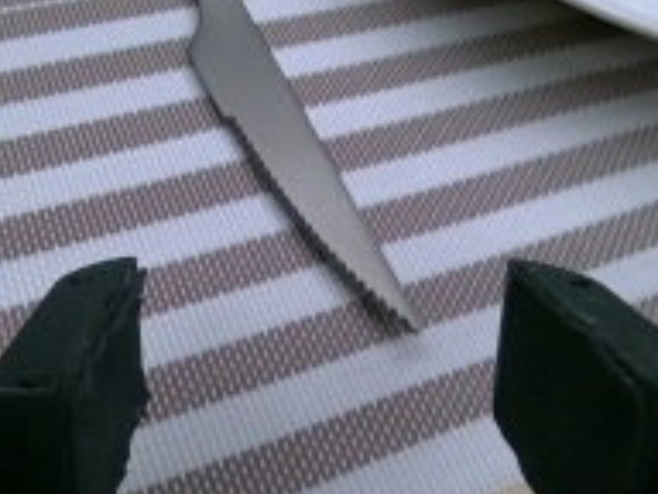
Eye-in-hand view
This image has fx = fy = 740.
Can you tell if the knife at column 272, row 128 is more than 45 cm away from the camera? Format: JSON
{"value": false}

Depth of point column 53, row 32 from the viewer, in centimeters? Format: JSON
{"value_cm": 19.4}

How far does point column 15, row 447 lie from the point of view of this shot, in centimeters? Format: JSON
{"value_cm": 6.9}

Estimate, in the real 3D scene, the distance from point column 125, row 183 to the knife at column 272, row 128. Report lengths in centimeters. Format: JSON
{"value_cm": 3.9}

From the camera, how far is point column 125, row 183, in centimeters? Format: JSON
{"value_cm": 17.1}

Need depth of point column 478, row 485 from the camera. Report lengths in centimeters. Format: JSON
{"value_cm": 14.9}

